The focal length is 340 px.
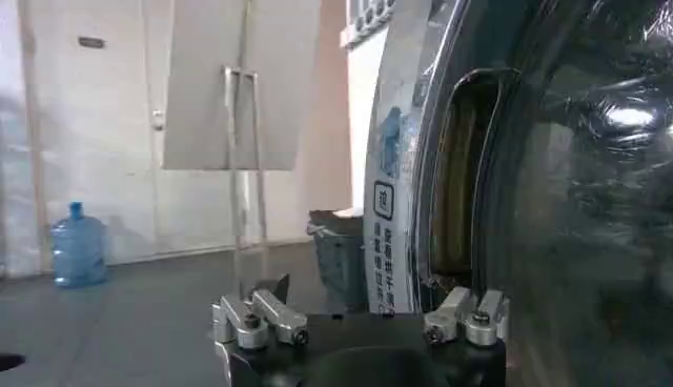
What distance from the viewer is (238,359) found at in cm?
12.4
